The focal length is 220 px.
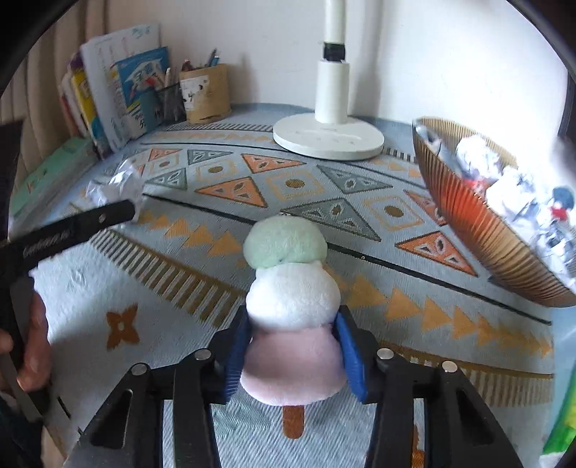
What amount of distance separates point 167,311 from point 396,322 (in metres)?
0.154

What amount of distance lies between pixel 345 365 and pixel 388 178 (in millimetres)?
213

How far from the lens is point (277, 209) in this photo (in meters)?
0.193

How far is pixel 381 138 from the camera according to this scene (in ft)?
0.856

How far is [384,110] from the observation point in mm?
300

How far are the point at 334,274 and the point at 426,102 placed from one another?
1.129ft

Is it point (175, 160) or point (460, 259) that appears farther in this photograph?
point (175, 160)

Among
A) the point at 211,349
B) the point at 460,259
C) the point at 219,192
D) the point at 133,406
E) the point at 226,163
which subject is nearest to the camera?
the point at 133,406

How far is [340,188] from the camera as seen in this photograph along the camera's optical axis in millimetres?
212

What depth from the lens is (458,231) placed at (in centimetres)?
13.4

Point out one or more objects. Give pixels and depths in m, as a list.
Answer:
- ribbed golden bowl (468, 223): 0.113 m
- paper ball (115, 184): 0.142 m
- plush ice-cream toy (292, 288): 0.108 m

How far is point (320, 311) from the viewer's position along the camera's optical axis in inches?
4.14

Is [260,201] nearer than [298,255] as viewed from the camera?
No

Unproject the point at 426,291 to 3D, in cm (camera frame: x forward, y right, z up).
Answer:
(13.9, 10.0, -2.7)

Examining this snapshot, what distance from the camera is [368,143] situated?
25.0 centimetres

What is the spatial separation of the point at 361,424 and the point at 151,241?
21.2 centimetres

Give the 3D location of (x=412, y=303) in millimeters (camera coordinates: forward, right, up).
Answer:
(134, 84, -34)

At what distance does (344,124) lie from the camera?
289 millimetres
